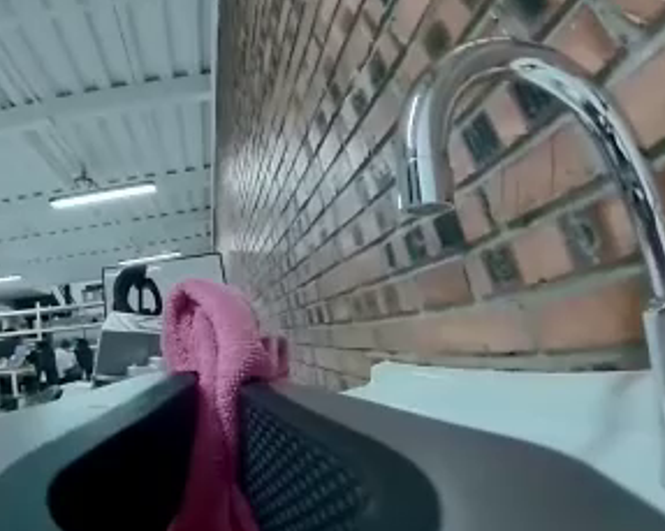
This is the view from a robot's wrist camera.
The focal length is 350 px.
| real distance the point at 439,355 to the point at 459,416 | 10.4 cm |
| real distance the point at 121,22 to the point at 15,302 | 387.7 cm |
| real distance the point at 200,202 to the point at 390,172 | 415.5 cm |
